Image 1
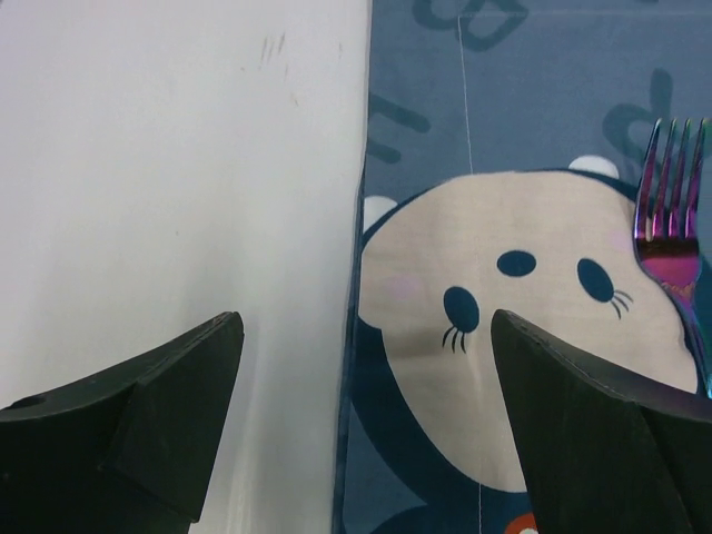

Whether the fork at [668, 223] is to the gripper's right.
yes
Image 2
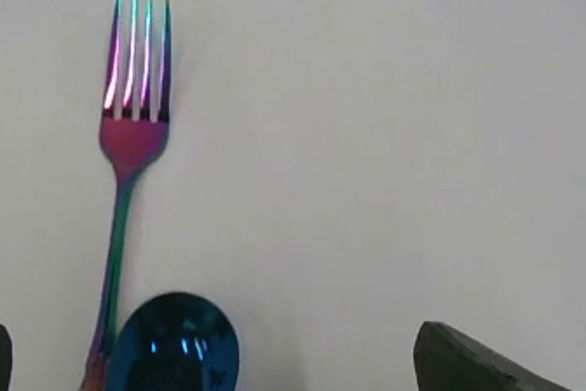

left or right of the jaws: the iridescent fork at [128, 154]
left
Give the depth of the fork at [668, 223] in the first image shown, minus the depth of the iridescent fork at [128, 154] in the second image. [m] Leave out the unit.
-0.070
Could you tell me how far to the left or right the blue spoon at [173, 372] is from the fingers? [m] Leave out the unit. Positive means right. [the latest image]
-0.012
